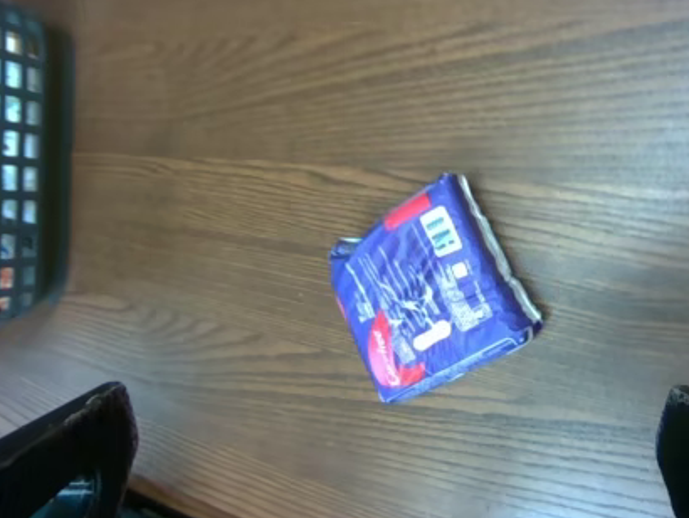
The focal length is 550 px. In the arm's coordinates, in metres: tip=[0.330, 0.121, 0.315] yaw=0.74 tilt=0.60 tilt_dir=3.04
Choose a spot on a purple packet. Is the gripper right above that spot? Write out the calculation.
Purple packet: at (432, 290)
Going straight down, the gripper lands at: (584, 266)
Gap right in the picture ≈ -0.094 m
Gap up in the picture ≈ -0.016 m
Picture right, in the arm's axes = (cos(yaw), sin(yaw)) = (cos(0.74), sin(0.74)) = (0.738, 0.674)
Picture up, in the arm's axes = (-sin(yaw), cos(yaw)) = (-0.674, 0.738)
Move = gap right × picture right + gap up × picture up = -0.094 × (0.738, 0.674) + (-0.016) × (-0.674, 0.738) = (-0.059, -0.075) m
Goal = tip + move = (0.330, 0.121) + (-0.059, -0.075) = (0.271, 0.046) m
Length of the move = √((-0.059)² + (-0.075)²) = 0.095 m
Lined up (within 0.02 m)? 0.095 ≥ 0.02, so no
